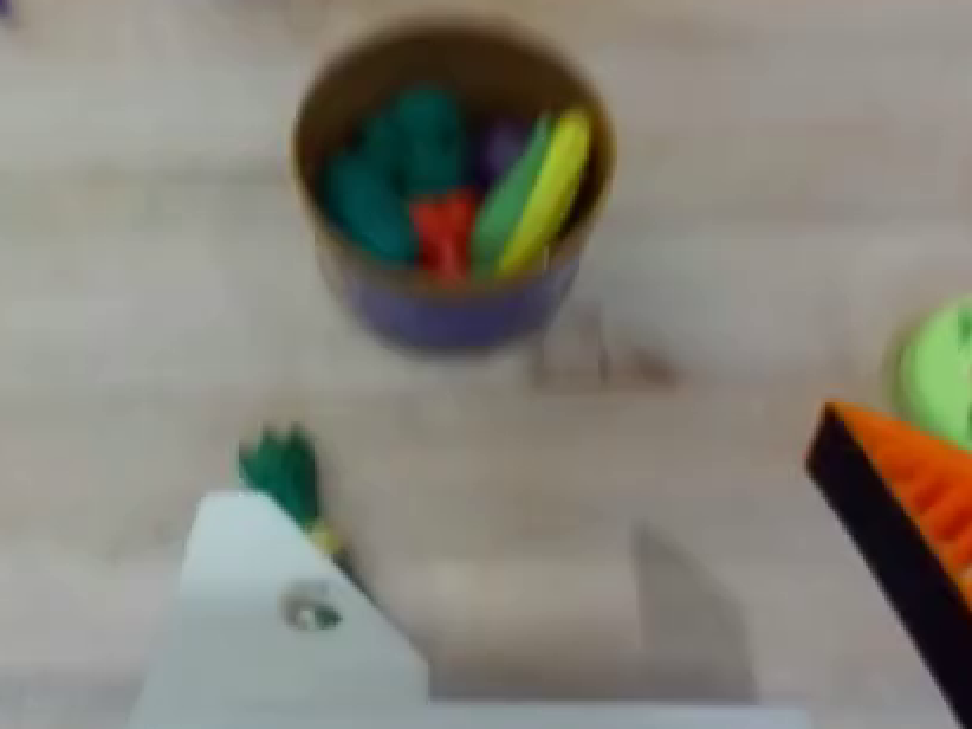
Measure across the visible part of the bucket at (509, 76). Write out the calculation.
True size ≈ 15.0 cm
Opposite edges: (454, 20), (454, 349)
Size in pixels = 349 − 20 = 329 px
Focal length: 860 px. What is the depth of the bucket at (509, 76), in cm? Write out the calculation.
Distance from the camera = focal length × true size ÷ size in pixels = 860 × 15.0 ÷ 329 = 39.2 cm
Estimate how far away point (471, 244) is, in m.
0.389
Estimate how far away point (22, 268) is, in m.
0.460
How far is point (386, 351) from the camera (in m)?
0.441
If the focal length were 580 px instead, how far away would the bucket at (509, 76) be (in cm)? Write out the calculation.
Distance from the camera = focal length × true size ÷ size in pixels = 580 × 15.0 ÷ 329 = 26.4 cm
